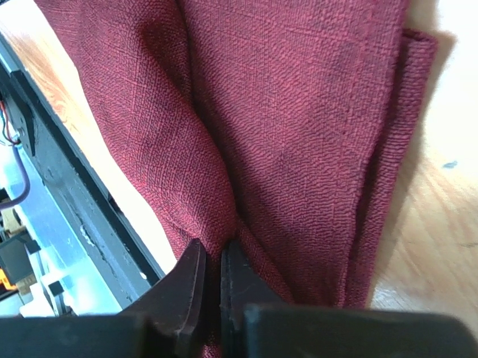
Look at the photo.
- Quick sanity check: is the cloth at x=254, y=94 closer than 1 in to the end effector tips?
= no
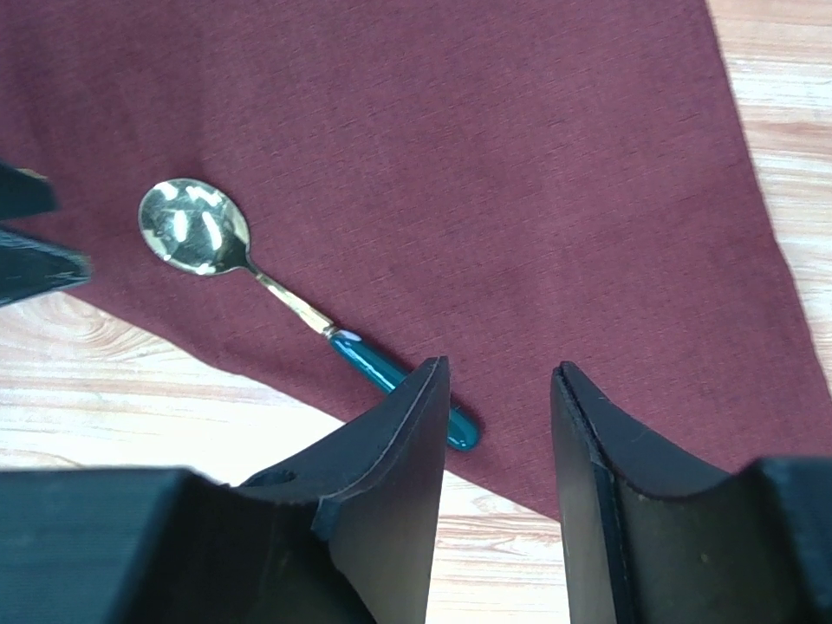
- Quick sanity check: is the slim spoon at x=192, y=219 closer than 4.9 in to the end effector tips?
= no
